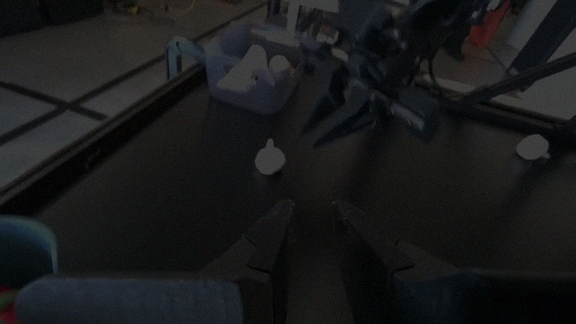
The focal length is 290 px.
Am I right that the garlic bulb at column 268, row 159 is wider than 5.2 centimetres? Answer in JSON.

{"estimate": false}

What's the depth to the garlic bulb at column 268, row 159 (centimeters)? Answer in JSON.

{"estimate_cm": 35.9}

